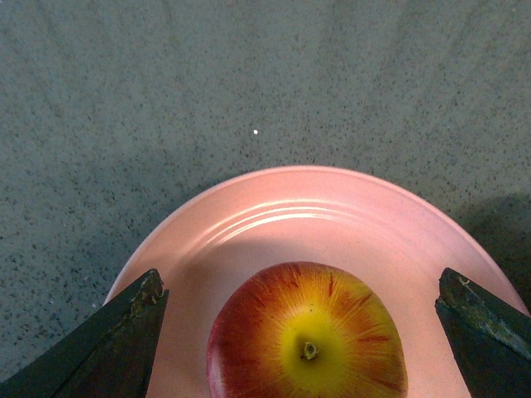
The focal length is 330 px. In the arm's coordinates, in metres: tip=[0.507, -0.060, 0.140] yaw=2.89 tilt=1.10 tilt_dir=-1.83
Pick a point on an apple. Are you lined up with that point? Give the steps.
Apple: pixel (303, 331)
Spot straight below the gripper: (288, 291)
Gap right in the image ≈ 0.004 m
Gap up in the image ≈ -0.013 m
Image right, in the arm's axes = (cos(yaw), sin(yaw)) = (cos(2.89), sin(2.89)) = (-0.969, 0.249)
Image up, in the arm's axes = (-sin(yaw), cos(yaw)) = (-0.249, -0.969)
Move = gap right × image right + gap up × image up = 0.004 × (-0.969, 0.249) + (-0.013) × (-0.249, -0.969) = (-0.001, 0.014) m
Goal = tip + move = (0.507, -0.060) + (-0.001, 0.014) = (0.506, -0.046) m
Length of the move = √((-0.001)² + 0.014²) = 0.014 m
Lined up (within 0.02 m)? 0.014 < 0.02, so yes
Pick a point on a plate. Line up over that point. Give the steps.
Plate: pixel (349, 220)
Spot straight below the gripper: (288, 291)
Gap right in the image ≈ 0.043 m
Gap up in the image ≈ 0.061 m
Image right, in the arm's axes = (cos(yaw), sin(yaw)) = (cos(2.89), sin(2.89)) = (-0.969, 0.249)
Image up, in the arm's axes = (-sin(yaw), cos(yaw)) = (-0.249, -0.969)
Move = gap right × image right + gap up × image up = 0.043 × (-0.969, 0.249) + 0.061 × (-0.249, -0.969) = (-0.057, -0.048) m
Goal = tip + move = (0.507, -0.060) + (-0.057, -0.048) = (0.450, -0.108) m
Length of the move = √((-0.057)² + (-0.048)²) = 0.075 m
Lined up before the move (within 0.02 m)? 0.075 ≥ 0.02, so no
